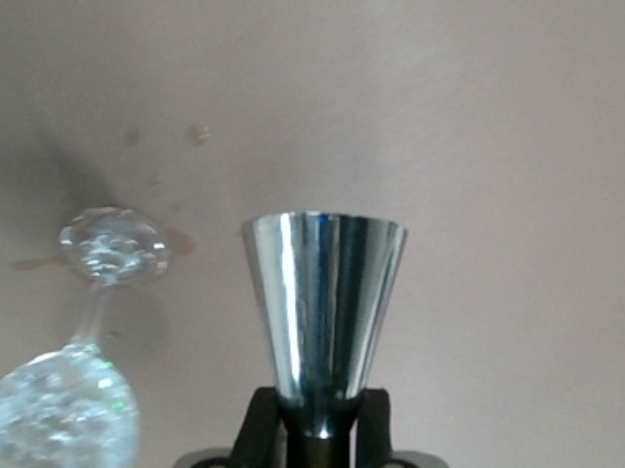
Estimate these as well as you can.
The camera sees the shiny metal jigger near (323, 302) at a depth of 14.0 cm.
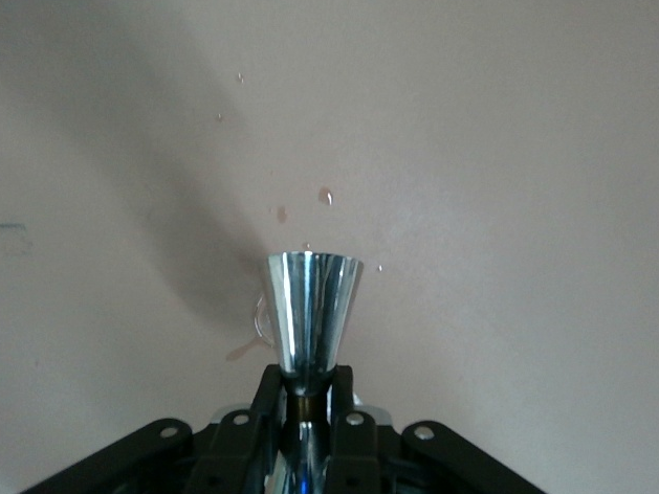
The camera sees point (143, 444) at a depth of 10.5 cm.
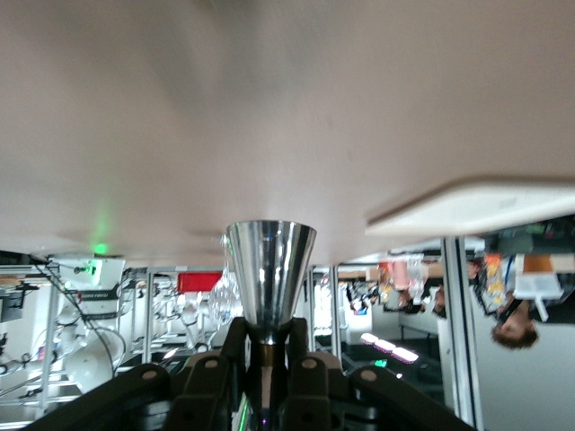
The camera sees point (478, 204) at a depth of 47.4 cm.
